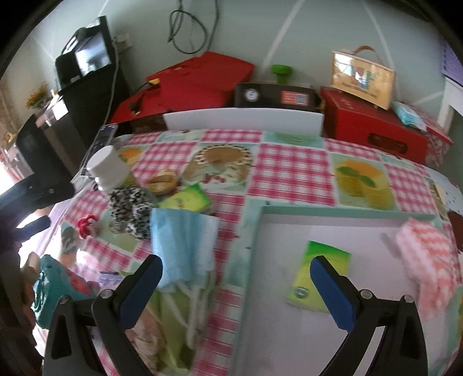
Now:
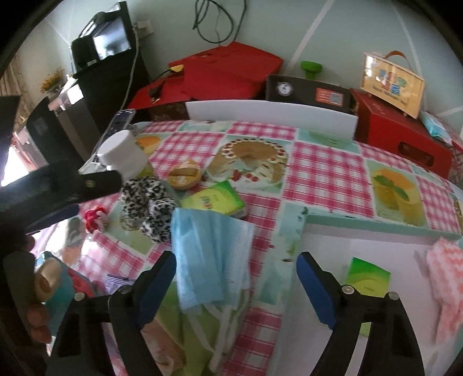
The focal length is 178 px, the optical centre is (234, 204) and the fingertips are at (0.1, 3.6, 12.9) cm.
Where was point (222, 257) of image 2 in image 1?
[191, 246]
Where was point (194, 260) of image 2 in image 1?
[168, 249]
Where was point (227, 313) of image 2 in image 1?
[197, 291]
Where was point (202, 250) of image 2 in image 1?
[174, 241]
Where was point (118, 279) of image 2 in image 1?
[110, 274]
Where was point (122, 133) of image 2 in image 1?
[107, 148]
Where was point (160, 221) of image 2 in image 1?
[142, 221]
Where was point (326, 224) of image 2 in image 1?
[284, 214]
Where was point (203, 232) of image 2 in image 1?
[175, 227]
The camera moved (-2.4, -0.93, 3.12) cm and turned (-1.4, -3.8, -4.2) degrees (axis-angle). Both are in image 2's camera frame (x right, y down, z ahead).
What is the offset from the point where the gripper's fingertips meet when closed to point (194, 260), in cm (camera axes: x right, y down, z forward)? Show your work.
Match in image 1: (168, 249)
Lens distortion: small
Corrected for the turn = (168, 249) rotated by (1.4, 3.8, 4.2) degrees = (179, 239)
Shift in y = 239 − 260 = -21 px
Pixels from centre = 239 − 204 = 35 px
Depth = (focal length × move down − pixels from centre × move ahead) ÷ shift = (178 × (-0.93) − 35 × 3.12) ÷ (-21) = (-165.54 − 109.2) ÷ (-21) = -274.74 ÷ (-21) = 13.1 cm
Right of the camera ≈ -3.1 cm
Down from the camera ≈ 4.4 cm
From the fingertips = (right, down, depth) − fingertips = (-3.1, 4.4, 13.1) − (0.1, 3.6, 12.9) = (-3.2, 0.8, 0.2) cm
If I closed now, would that point be between the fingertips? maybe
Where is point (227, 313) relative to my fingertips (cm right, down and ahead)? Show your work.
Match in image 1: (197, 291)
Lens distortion: too large to triangulate
Depth ≈ 11.5 cm
Right of the camera ≈ -0.5 cm
Down from the camera ≈ 8.2 cm
From the fingertips = (right, down, depth) − fingertips = (-0.5, 8.2, 11.5) − (0.1, 3.6, 12.9) = (-0.6, 4.6, -1.4) cm
If I closed now, would that point be between the fingertips? no
